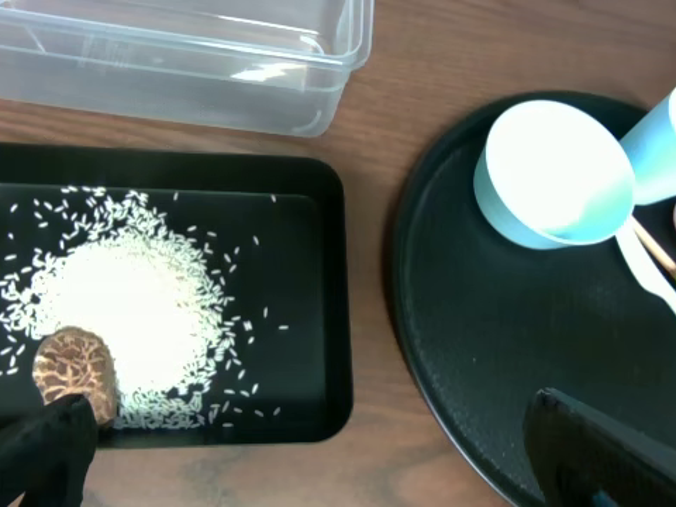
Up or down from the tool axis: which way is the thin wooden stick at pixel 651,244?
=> down
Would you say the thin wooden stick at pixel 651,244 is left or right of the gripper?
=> right
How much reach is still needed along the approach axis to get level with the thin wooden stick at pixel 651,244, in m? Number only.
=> 0.269
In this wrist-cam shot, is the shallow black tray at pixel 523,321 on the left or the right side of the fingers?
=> right
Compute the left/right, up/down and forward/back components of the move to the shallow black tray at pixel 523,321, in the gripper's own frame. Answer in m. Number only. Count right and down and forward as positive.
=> 0.158, 0.124, 0.214
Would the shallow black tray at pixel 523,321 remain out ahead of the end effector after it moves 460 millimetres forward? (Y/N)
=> N
